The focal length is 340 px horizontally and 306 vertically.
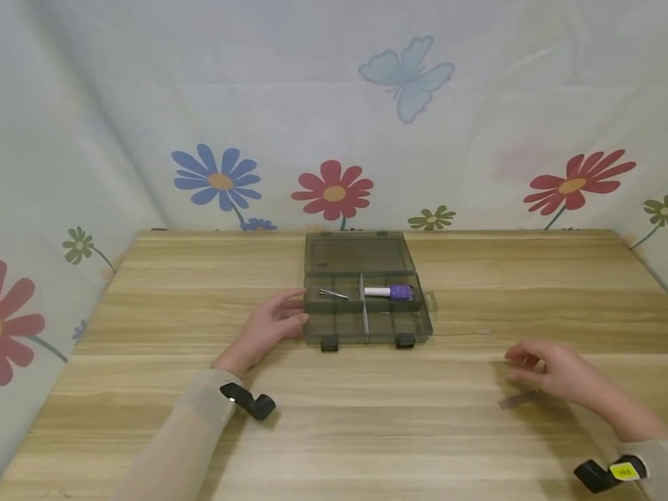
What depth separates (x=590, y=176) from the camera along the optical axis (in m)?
0.61

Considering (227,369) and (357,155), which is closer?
(227,369)

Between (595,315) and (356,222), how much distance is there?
0.45 meters

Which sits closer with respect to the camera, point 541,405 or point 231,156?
point 541,405

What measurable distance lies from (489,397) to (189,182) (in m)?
0.62

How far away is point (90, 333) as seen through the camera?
1.794 ft

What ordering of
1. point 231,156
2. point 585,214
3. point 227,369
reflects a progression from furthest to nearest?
point 585,214
point 231,156
point 227,369

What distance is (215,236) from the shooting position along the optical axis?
72.7 cm

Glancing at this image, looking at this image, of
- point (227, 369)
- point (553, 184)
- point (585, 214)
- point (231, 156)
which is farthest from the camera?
point (585, 214)

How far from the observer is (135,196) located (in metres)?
0.63

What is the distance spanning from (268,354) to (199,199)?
34.9 cm

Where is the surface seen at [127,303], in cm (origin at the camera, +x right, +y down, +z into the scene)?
(-36.1, 10.3, 58.4)

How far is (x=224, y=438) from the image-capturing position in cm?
43.8

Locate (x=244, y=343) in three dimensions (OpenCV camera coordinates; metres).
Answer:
(-0.124, 0.142, 0.466)

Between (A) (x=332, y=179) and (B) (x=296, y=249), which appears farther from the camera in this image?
(B) (x=296, y=249)

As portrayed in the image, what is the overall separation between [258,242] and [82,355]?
0.36 meters

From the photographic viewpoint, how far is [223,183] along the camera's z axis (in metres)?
0.61

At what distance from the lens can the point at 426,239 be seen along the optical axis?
713 mm

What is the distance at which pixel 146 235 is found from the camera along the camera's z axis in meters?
0.73

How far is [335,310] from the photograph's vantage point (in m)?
0.58

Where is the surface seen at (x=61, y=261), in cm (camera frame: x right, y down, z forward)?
(-43.4, 2.0, 52.7)

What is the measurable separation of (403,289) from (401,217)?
18.4 cm

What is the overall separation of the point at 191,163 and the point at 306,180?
200 millimetres
